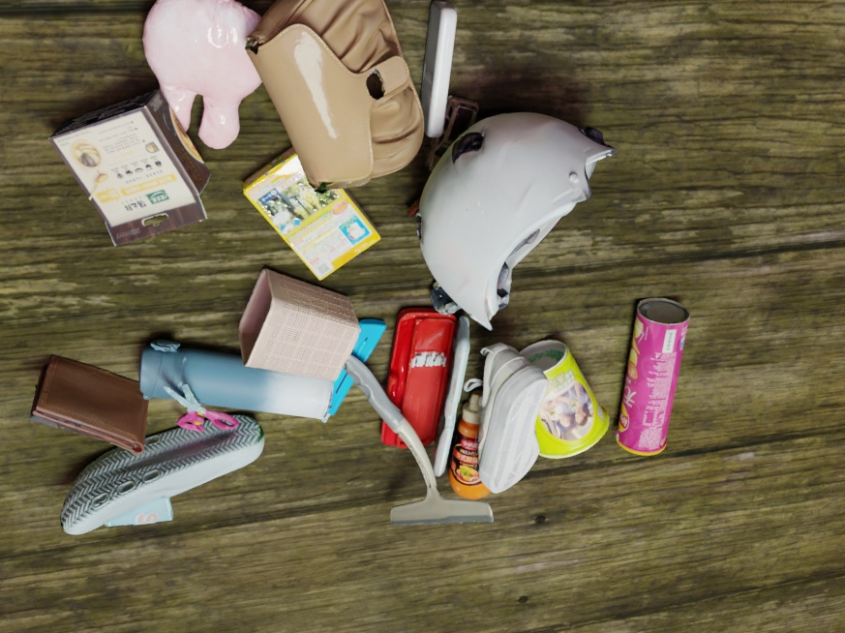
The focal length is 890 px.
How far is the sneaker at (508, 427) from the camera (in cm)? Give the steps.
Opposite edges: (505, 344), (499, 493)
True size parallel to the image plane: about 18.4 cm
Size in the image = sqrt((505 - 499)^2 + (493 - 344)^2) = 149 px
Depth = focal length * true size / size in the image = 890 * 18.4 / 149 = 109.9 cm
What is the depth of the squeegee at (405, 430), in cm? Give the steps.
Opposite edges: (346, 358), (492, 521)
True size parallel to the image plane: about 26.6 cm
Size in the image = sqrt((492 - 346)^2 + (521 - 358)^2) = 219 px
Depth = focal length * true size / size in the image = 890 * 26.6 / 219 = 108.1 cm
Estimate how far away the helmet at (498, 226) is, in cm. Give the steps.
Opposite edges: (572, 124), (436, 307)
True size parallel to the image plane: about 24.1 cm
Size in the image = sqrt((572 - 436)^2 + (307 - 124)^2) = 228 px
Depth = focal length * true size / size in the image = 890 * 24.1 / 228 = 94.1 cm
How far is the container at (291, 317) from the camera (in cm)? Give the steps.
Opposite edges: (244, 311), (353, 349)
True size parallel to the image plane: about 13.2 cm
Size in the image = sqrt((353 - 244)^2 + (349 - 311)^2) = 115 px
Depth = focal length * true size / size in the image = 890 * 13.2 / 115 = 102.2 cm
